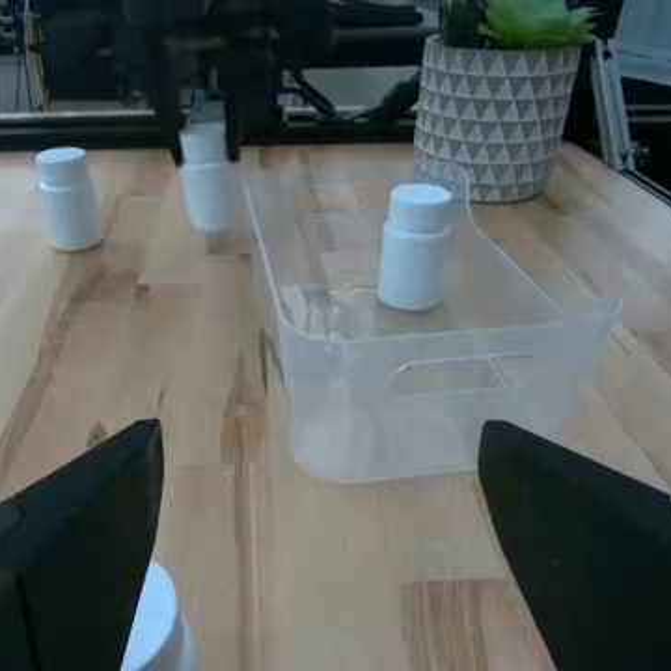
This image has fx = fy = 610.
The span of the bottle seen at (x=416, y=243) from edge to edge is 4.2 centimeters.
The maximum extent of the bottle seen at (x=416, y=243) is roughly 8.4 centimeters.
The potted plant appears at a camera distance of 57.5 centimeters.
Straight-line distance, the potted plant seen at (x=502, y=49) to the bottle seen at (x=416, y=243): 32.1 centimeters.
